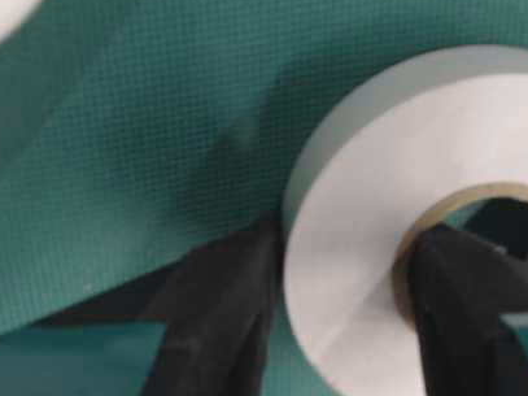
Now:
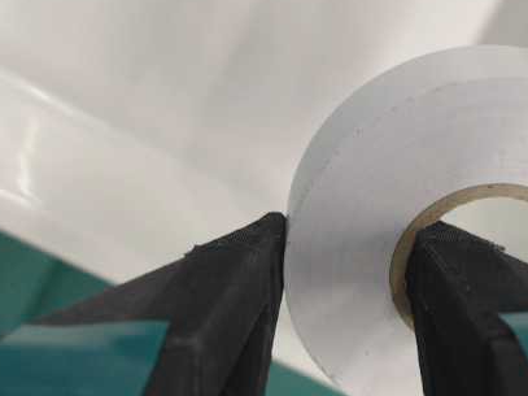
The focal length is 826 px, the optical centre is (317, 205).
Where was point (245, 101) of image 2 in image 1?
out of view
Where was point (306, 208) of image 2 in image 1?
moved
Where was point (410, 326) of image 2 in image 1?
moved
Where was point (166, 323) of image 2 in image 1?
on the gripper
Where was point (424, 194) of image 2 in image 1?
moved
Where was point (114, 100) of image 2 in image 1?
out of view
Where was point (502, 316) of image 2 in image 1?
on the gripper
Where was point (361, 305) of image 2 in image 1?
moved
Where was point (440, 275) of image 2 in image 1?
on the gripper
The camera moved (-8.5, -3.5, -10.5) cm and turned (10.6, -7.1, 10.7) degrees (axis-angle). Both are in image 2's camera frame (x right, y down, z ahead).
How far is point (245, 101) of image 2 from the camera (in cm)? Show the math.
In image 1: out of view, so can't triangulate
Depth ~ 22.8 cm
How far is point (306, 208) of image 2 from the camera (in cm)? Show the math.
In image 1: it moved, so can't triangulate
Depth ~ 13.3 cm
